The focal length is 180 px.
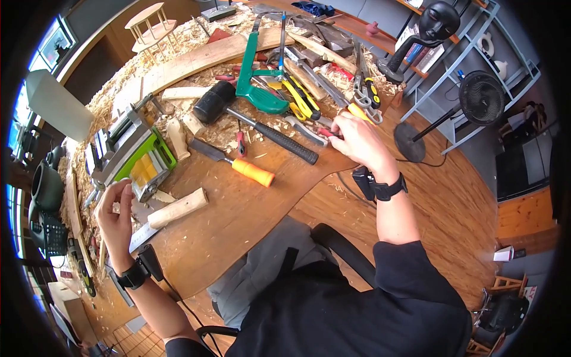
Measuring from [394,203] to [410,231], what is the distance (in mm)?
70

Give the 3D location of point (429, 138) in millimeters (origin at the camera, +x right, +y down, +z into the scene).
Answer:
(1319, -366, 1282)

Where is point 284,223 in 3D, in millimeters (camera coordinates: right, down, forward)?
(-8, 145, 560)

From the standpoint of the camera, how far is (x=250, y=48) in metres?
0.363

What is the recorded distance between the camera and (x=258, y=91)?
331 mm

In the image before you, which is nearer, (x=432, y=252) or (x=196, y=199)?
(x=196, y=199)

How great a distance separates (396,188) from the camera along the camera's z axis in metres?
0.264

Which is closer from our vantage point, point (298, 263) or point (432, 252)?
point (298, 263)

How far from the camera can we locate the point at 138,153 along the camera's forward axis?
263mm

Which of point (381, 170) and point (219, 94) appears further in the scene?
point (219, 94)

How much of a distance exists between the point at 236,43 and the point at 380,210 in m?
0.531

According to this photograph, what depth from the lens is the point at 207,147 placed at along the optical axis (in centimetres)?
33.3

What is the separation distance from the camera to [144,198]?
0.268 metres

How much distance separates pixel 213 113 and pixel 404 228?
0.424 meters

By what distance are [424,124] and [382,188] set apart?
1697 millimetres

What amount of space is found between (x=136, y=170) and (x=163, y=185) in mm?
69

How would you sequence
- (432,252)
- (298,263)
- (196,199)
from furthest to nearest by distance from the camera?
(432,252)
(298,263)
(196,199)

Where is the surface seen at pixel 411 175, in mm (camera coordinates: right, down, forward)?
(910, -16, 1113)

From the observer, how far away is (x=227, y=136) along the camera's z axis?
1.145 feet

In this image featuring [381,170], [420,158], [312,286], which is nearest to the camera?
[381,170]

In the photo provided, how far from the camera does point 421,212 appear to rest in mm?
1108

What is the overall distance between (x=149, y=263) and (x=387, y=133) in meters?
1.514

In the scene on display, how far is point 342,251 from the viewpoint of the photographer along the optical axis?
437 mm
